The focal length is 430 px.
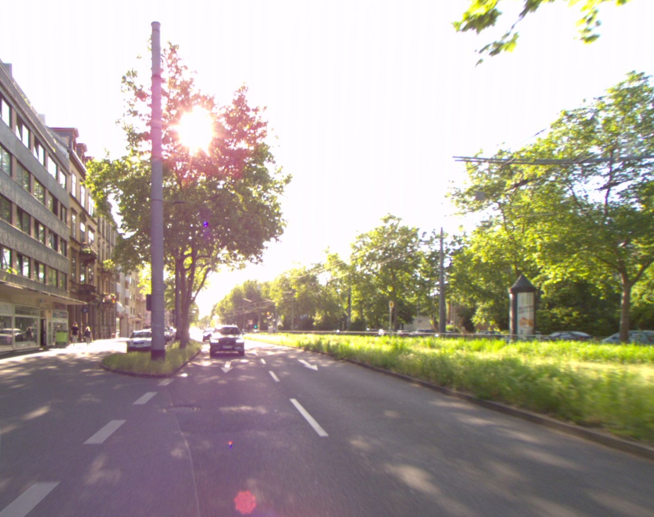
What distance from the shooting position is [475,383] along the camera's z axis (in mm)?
8705

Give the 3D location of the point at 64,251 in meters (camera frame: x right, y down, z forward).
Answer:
(-21.61, -0.92, 32.07)

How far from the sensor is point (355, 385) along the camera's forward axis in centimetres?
938

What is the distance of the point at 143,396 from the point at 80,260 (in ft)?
110

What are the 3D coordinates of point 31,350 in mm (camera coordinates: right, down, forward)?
(-18820, 5580, 23444)

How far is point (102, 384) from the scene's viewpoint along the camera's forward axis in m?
10.9

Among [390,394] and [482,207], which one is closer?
[390,394]

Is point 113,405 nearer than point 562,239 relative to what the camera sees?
Yes

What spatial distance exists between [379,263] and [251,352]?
47334 mm

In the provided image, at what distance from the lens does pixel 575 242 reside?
31667 mm

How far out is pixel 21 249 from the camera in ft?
74.8

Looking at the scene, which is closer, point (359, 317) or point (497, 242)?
point (497, 242)

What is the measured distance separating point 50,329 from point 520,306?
34.3 metres

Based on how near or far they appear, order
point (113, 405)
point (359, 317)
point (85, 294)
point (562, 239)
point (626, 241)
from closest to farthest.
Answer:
point (113, 405), point (626, 241), point (562, 239), point (85, 294), point (359, 317)

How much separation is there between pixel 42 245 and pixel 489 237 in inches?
1389

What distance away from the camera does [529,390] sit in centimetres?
763

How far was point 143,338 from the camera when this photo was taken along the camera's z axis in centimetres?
2500

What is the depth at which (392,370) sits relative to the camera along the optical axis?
12298mm

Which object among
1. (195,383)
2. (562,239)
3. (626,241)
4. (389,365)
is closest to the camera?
(195,383)

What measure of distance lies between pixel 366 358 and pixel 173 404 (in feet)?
27.0

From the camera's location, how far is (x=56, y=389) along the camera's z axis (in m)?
9.85

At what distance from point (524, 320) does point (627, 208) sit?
28.7ft

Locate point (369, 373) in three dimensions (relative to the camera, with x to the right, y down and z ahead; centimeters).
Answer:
(102, 304, 1161)
